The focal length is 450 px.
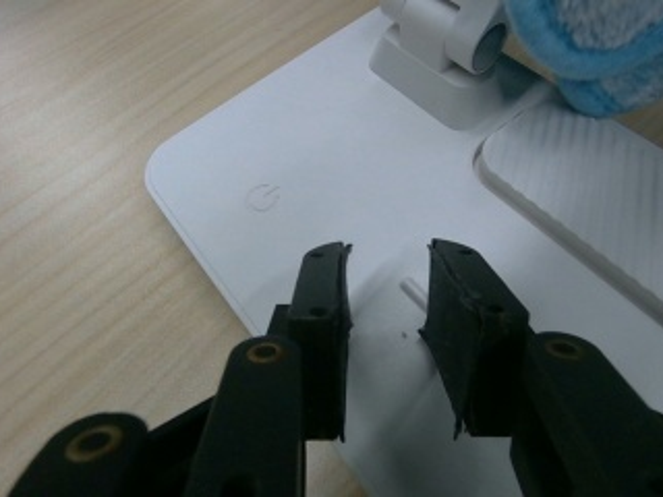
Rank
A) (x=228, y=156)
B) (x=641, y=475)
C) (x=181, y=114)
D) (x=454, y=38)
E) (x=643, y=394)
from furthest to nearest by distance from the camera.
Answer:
(x=181, y=114) → (x=228, y=156) → (x=454, y=38) → (x=643, y=394) → (x=641, y=475)

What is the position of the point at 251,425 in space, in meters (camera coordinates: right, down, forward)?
(-0.009, 0.021, 0.054)

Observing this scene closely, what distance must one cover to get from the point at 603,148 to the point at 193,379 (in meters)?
0.131

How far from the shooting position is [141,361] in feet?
0.432

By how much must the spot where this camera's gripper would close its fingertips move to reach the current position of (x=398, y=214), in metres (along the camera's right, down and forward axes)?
(0.003, -0.017, 0.006)

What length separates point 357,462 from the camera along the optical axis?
0.291 feet

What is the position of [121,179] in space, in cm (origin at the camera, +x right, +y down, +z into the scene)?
(-7.6, -2.5, 16.7)

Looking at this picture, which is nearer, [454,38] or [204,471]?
[204,471]

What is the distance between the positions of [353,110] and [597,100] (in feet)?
0.258

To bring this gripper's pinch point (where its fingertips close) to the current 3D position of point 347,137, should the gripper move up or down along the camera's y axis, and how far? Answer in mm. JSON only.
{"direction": "up", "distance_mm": 45}

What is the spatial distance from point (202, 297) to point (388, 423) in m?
0.074

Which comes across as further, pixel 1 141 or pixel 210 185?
pixel 1 141

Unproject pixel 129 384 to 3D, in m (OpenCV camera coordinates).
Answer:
(-0.057, 0.038, 0.129)

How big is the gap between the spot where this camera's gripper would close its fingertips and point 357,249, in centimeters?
1.1

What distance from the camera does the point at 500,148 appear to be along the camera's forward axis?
0.421 feet

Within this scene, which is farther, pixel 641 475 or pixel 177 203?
pixel 177 203

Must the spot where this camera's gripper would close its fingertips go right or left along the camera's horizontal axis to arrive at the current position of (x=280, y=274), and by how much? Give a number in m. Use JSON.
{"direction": "left", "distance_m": 0.029}

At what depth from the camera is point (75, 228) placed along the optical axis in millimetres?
158

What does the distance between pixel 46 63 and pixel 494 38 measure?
0.193 m

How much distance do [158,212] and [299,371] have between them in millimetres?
114

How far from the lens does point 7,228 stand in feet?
0.531

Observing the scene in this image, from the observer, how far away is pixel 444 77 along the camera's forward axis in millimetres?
143

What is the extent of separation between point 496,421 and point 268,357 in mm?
40

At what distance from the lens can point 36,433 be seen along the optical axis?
12.5 cm

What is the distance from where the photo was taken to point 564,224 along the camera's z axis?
0.105m

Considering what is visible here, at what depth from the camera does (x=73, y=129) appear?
7.22 inches

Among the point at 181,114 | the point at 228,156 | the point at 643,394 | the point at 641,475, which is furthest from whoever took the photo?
the point at 181,114
